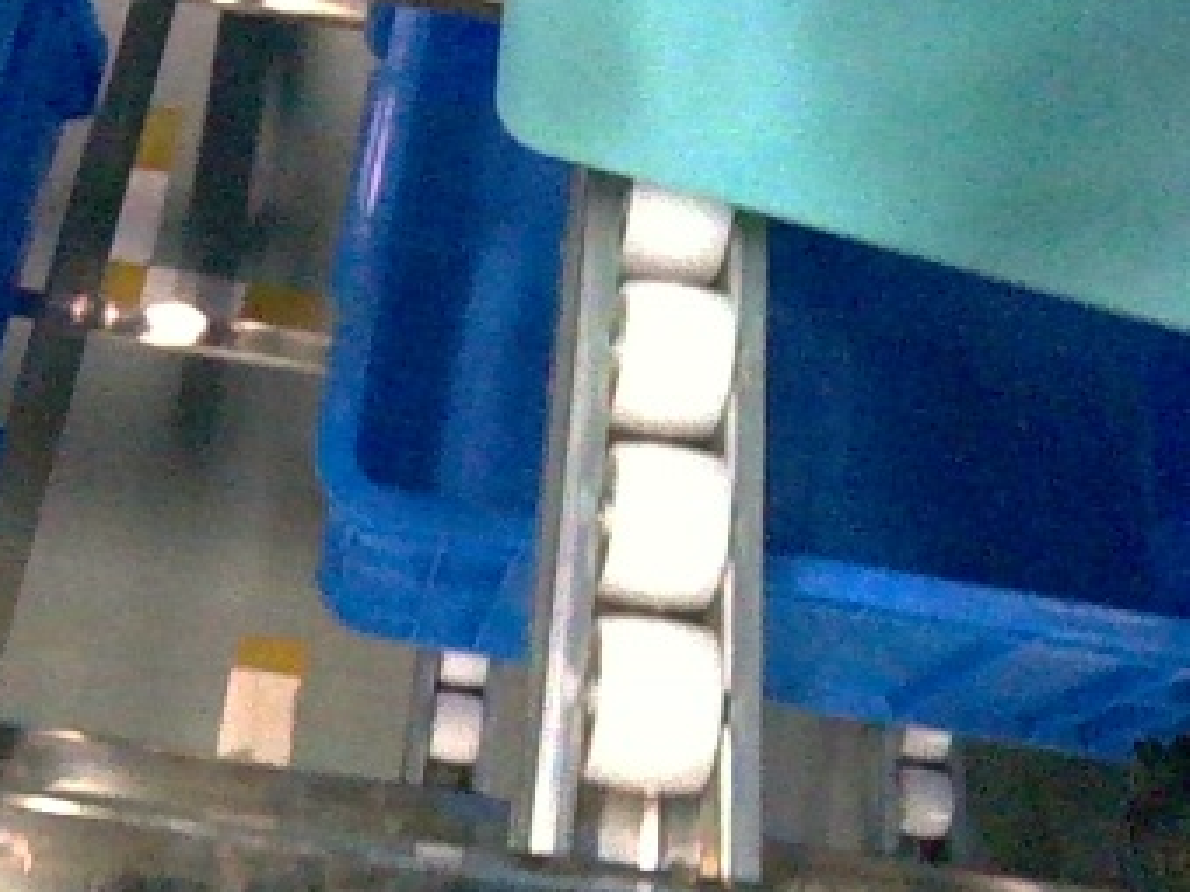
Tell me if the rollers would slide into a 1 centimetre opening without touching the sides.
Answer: no
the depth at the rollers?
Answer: 26.5 centimetres
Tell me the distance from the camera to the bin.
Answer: 21.6 centimetres
